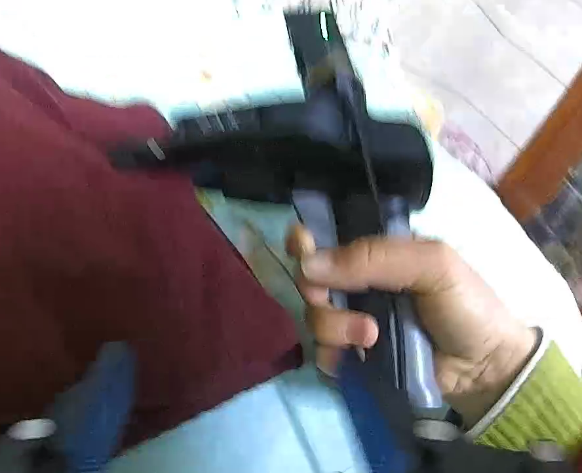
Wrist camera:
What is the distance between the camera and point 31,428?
6.7 cm.
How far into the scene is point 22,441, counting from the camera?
6.2 cm.
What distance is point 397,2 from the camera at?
76.7 cm.
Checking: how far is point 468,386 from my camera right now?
17.5 cm.
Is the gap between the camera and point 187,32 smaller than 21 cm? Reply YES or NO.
NO.
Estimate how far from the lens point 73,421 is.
7.2 cm.
